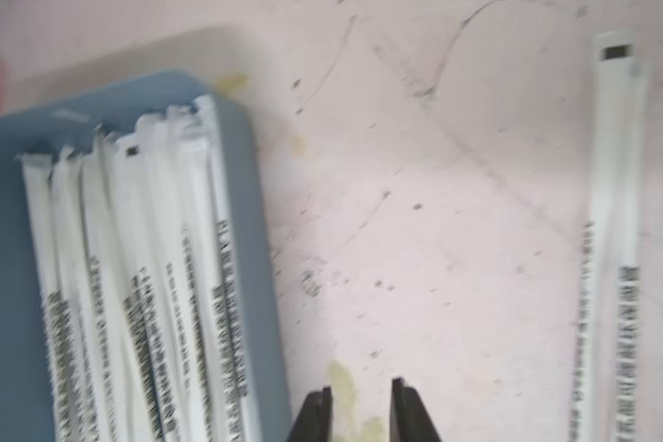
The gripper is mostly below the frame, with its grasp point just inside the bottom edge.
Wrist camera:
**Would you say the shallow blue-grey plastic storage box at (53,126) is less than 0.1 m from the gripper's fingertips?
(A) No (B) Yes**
(A)

